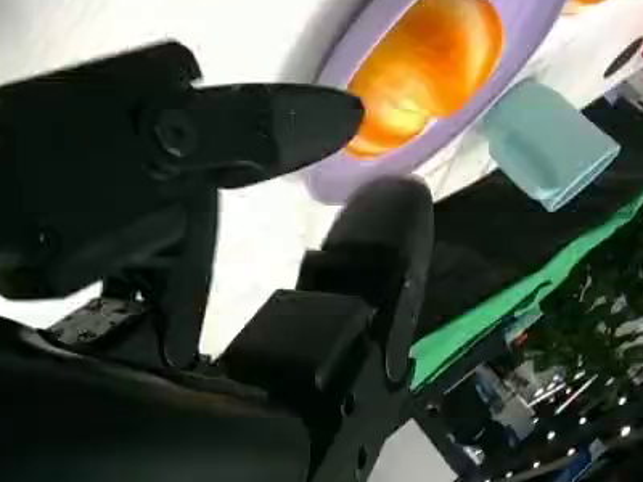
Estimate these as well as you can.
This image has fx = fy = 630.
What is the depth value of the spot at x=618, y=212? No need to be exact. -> Along the camera's viewing axis, the spot at x=618, y=212 is 1.07m out.
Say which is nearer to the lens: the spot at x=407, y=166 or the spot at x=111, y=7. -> Of the spot at x=111, y=7 and the spot at x=407, y=166, the one nearer the lens is the spot at x=111, y=7.
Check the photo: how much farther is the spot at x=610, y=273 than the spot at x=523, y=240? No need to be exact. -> The depth of the spot at x=610, y=273 minus the depth of the spot at x=523, y=240 comes out to 2.93m.
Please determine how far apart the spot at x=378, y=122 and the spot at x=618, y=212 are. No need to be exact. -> The vector from the spot at x=378, y=122 to the spot at x=618, y=212 has a length of 0.88m.
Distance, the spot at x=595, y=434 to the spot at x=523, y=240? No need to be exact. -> The distance from the spot at x=595, y=434 to the spot at x=523, y=240 is 4.47m.
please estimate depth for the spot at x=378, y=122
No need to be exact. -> The spot at x=378, y=122 sits 0.33m from the camera.
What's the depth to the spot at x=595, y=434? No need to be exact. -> Measured from the camera, the spot at x=595, y=434 is 4.82m away.
